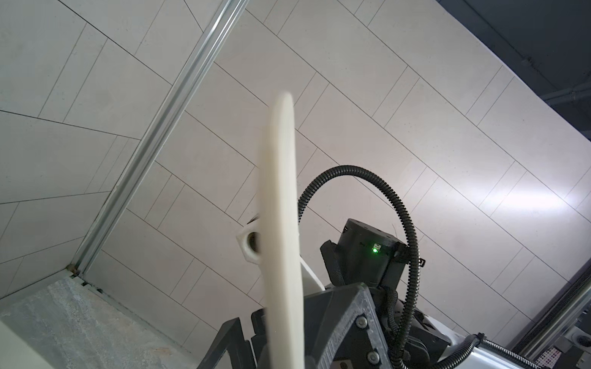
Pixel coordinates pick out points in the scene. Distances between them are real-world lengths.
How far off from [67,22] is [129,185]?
35.2 centimetres

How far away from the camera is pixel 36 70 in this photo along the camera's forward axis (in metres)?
0.284

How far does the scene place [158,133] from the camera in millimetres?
563

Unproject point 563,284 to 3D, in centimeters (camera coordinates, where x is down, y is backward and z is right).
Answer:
(24.1, -68.4, 68.3)

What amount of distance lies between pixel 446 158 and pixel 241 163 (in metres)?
0.490

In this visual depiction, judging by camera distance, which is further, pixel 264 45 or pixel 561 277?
pixel 561 277

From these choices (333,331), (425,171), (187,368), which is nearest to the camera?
(333,331)

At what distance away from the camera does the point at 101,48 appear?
34.8 cm

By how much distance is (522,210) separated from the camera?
2.180 ft

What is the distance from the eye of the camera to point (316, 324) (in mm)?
176

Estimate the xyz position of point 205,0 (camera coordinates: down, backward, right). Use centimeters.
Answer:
(-31.6, -49.6, -17.0)

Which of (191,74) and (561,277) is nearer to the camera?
(191,74)

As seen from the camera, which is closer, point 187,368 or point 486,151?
point 187,368

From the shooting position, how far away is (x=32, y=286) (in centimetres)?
45.0

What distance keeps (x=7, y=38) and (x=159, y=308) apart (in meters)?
0.571

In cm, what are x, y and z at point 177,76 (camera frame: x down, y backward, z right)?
(-21.0, -54.5, -25.3)

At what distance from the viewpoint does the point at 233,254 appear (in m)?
0.616

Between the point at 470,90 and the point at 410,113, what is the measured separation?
0.144 metres

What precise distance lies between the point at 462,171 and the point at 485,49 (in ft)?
0.835

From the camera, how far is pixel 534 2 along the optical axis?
233.6 cm

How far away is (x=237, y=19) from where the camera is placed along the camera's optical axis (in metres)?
0.579

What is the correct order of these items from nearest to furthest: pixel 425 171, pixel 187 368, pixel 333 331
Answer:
pixel 333 331, pixel 187 368, pixel 425 171

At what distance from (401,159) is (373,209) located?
12.9 cm
